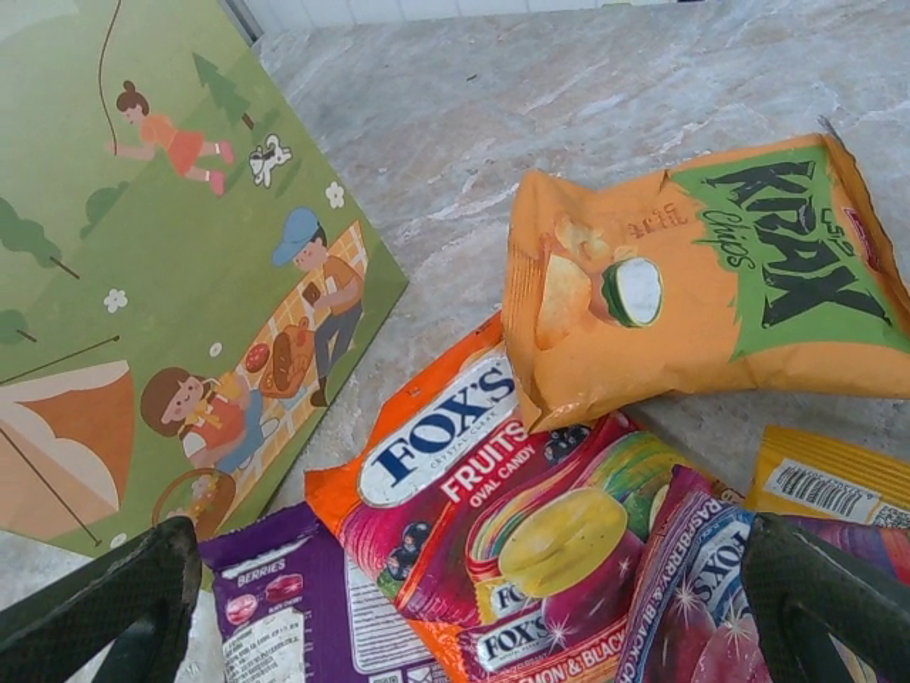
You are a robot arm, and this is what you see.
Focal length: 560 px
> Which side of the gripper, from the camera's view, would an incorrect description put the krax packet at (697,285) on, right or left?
Left
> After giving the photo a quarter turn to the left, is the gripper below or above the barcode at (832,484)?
Below
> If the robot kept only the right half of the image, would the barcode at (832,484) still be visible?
Yes
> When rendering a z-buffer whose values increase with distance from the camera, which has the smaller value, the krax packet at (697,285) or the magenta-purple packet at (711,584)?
The magenta-purple packet
